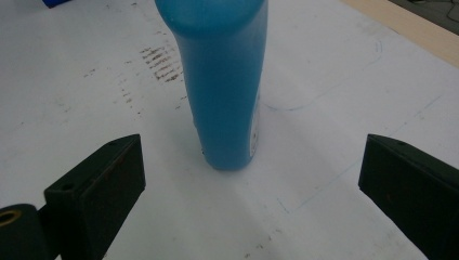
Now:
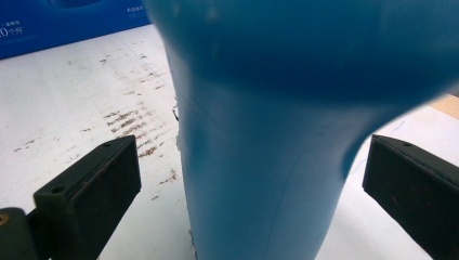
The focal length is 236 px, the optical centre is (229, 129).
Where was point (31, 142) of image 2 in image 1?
[93, 70]
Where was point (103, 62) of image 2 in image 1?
[134, 5]
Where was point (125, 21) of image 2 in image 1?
out of view
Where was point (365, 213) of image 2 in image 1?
[321, 122]
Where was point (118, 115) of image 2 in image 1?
[150, 51]
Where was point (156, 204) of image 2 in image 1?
[179, 112]
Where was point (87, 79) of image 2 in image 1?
[123, 21]
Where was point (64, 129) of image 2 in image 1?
[113, 61]
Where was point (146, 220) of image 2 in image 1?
[173, 120]
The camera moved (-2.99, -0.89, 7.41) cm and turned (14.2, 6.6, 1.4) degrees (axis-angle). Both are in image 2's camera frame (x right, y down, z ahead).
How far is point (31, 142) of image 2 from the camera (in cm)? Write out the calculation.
In image 1: (93, 70)
Lens distortion: small
With the camera's turn undone = (93, 70) rotated by (-14.2, -6.6, -1.4) degrees = (58, 131)
Disparity in x = 58 - 31 = 27 px
Pixels from centre = 58 - 229 = -171 px
Depth = (focal length * move right - pixels from centre * move ahead) / disparity = (236 * (-2.99) - (-171) * 7.41) / 27 = (-705.64 - (-1267.11)) / 27 = 561.47 / 27 = 20.8 cm
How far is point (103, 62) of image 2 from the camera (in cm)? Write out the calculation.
In image 1: (134, 5)
Lens distortion: small
With the camera's turn undone = (134, 5) rotated by (-14.2, -6.6, -1.4) degrees = (109, 70)
Disparity in y = 70 - 62 = 8 px, too small to triangulate
Estimated depth ≈ 30.4 cm
